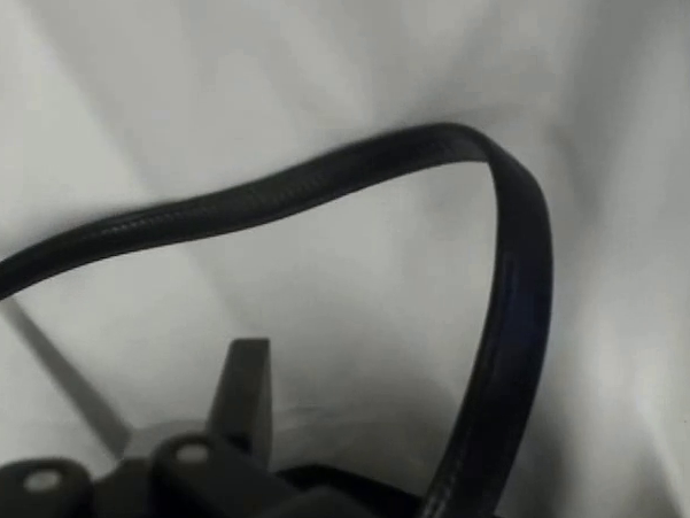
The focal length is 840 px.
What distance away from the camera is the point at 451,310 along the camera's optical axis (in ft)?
0.92

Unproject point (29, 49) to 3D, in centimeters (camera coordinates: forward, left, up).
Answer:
(26.2, 9.9, 6.5)

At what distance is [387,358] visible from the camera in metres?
0.29

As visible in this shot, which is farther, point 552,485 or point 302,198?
point 552,485

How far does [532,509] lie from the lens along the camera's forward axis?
309mm

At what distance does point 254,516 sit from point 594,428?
0.712 feet

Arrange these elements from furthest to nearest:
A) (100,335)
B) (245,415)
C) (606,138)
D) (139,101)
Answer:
1. (100,335)
2. (139,101)
3. (606,138)
4. (245,415)

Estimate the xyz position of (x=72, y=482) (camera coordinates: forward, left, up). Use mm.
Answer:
(107, 35, -28)

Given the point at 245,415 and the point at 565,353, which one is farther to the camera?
the point at 565,353

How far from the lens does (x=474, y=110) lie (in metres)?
0.24

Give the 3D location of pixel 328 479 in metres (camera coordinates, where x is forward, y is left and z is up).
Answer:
(0.315, 0.006, -0.082)

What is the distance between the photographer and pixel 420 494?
12.42 inches

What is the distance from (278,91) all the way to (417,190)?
0.05 metres

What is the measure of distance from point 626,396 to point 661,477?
0.117 feet

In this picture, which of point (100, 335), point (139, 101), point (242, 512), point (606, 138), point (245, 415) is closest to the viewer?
point (242, 512)

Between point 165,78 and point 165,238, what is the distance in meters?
0.06

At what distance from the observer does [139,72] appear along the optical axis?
0.26m

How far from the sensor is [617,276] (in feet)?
0.86

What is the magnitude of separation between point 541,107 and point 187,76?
0.348ft

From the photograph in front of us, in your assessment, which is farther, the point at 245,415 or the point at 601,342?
the point at 601,342

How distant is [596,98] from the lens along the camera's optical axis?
23.7 cm

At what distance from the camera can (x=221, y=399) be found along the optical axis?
132 mm

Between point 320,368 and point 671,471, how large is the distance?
0.412ft
